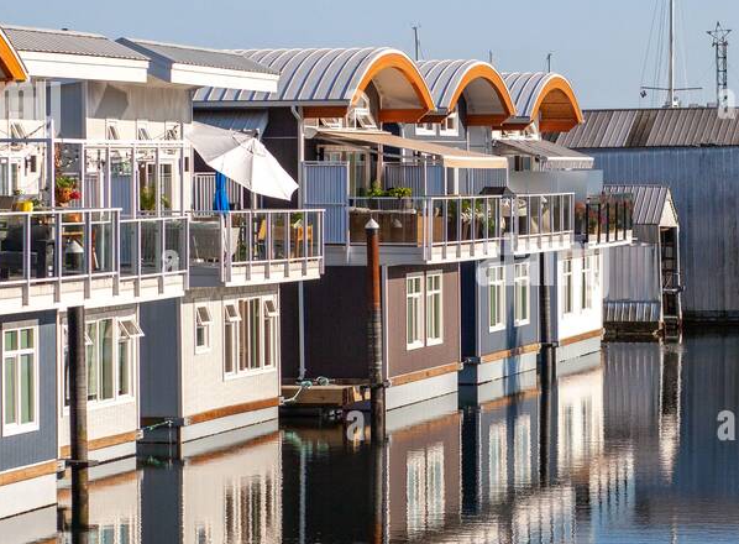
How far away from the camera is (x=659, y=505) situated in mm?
34084

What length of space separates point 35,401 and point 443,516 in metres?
6.49

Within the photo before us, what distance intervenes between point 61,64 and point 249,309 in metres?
7.54

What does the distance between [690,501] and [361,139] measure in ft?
44.1

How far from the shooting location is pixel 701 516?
3279cm

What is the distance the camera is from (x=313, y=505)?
33.2 meters

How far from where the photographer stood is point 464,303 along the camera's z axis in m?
50.9

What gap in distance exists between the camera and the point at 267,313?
41.9m

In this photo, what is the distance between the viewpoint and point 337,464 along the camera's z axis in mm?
37568

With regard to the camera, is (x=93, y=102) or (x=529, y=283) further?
(x=529, y=283)

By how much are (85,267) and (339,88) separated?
43.8 ft

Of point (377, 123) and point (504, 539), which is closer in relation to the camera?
point (504, 539)

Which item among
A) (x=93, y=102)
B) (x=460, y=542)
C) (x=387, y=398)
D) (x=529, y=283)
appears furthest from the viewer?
(x=529, y=283)

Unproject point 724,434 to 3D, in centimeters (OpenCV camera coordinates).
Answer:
(729, 334, 4298)

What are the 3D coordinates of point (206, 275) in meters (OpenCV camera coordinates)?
(-2.79, 0.06, 36.80)

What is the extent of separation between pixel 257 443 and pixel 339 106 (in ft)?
25.1

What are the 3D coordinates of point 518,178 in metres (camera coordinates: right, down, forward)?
(3.88, -2.44, 55.07)

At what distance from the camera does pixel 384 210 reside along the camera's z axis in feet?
146

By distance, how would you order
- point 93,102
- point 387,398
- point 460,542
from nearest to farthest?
point 460,542
point 93,102
point 387,398

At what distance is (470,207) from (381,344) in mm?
5988

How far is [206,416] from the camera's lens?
39.1 m

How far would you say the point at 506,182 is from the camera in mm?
54811

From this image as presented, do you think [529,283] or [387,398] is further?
[529,283]
